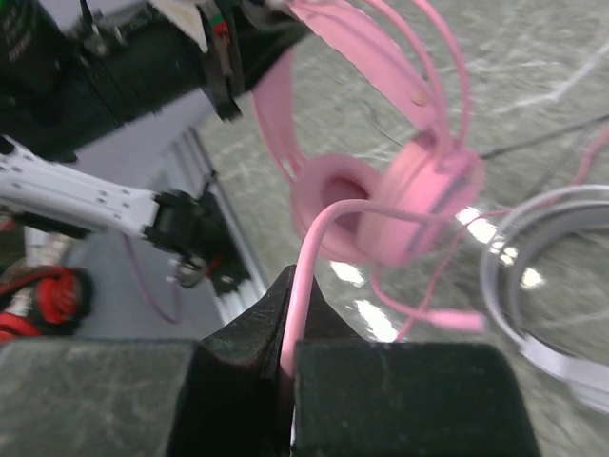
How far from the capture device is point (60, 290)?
0.73 metres

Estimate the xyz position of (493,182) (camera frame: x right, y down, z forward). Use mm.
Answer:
(219, -53, 447)

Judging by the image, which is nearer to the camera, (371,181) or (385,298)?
(371,181)

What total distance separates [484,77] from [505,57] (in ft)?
0.12

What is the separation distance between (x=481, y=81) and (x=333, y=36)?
34.7 cm

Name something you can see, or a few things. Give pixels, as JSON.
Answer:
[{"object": "thin pink cable", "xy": [309, 276]}, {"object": "pink earcup", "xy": [404, 205]}]

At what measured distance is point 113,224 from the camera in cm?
49.8

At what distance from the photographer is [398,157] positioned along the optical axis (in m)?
0.25

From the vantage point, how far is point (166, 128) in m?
0.79

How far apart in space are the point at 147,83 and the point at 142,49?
0.057 feet

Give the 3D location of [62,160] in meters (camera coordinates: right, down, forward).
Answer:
(-0.149, -0.039, 0.221)

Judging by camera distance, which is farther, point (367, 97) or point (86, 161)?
point (86, 161)

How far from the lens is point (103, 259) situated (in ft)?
2.69

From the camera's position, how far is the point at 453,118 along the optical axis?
500 millimetres

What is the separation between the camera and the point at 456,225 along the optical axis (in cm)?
45.5

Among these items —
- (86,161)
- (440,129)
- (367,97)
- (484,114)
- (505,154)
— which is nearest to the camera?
(440,129)

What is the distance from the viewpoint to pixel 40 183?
44.2 centimetres

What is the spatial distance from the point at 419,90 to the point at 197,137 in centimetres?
64.5
